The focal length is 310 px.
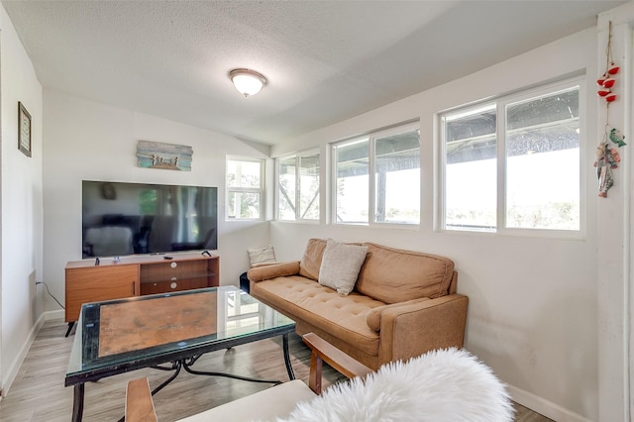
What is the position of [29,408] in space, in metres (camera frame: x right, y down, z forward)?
(-1.75, 1.20, 1.86)

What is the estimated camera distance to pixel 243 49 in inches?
88.3

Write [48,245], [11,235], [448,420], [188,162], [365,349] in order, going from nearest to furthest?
1. [448,420]
2. [365,349]
3. [11,235]
4. [48,245]
5. [188,162]

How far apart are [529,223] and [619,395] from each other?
978 millimetres

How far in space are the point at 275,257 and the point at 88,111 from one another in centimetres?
301

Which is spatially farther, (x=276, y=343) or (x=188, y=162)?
(x=188, y=162)

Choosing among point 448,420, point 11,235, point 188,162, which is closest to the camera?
point 448,420

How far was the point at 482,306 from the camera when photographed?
2152 millimetres

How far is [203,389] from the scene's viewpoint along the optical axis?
2.05m

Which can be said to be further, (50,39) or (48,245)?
(48,245)

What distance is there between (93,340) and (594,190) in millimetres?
2837

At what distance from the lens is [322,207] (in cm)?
380

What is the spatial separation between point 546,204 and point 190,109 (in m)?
3.62

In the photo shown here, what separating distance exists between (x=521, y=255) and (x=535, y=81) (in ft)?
3.59

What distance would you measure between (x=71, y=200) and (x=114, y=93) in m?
1.31

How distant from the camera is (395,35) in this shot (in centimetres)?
192

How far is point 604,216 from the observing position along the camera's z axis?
1.57 meters

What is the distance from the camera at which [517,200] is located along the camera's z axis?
2084 mm

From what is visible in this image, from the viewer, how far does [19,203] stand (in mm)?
2480

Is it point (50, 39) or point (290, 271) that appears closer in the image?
point (50, 39)

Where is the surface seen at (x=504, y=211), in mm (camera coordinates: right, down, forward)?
(1311, 3, 2133)

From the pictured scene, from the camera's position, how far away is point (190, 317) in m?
2.00

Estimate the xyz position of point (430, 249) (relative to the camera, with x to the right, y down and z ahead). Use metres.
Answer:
(0.94, 0.32, 2.54)
